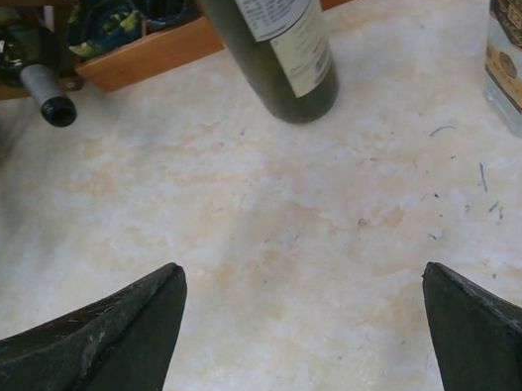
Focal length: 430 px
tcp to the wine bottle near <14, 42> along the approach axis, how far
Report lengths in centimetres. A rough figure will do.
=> 32 cm
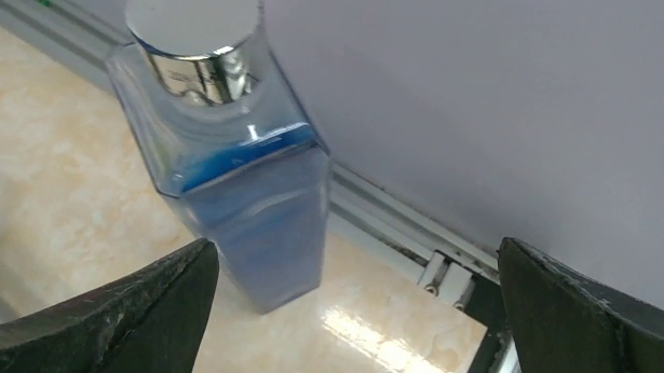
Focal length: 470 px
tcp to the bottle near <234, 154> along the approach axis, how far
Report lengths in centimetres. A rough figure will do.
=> 3 cm
